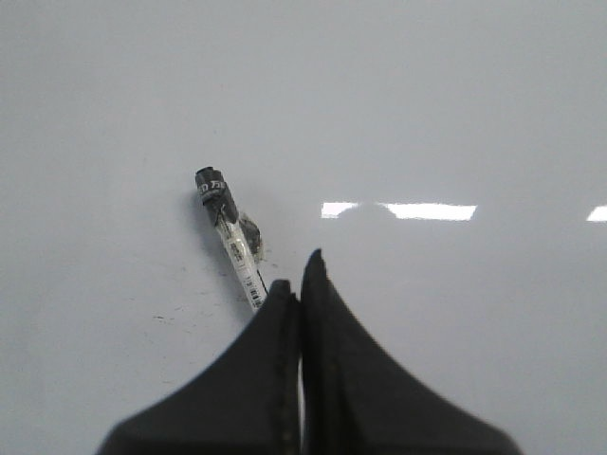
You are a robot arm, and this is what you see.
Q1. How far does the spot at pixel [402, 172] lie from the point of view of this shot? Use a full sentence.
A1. The picture puts the spot at pixel [402, 172] at a depth of 36.1 centimetres.

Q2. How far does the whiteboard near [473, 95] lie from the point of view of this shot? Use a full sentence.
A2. The picture puts the whiteboard near [473, 95] at a depth of 37.0 centimetres.

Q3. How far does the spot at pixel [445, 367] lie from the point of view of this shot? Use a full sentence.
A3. The picture puts the spot at pixel [445, 367] at a depth of 35.2 centimetres.

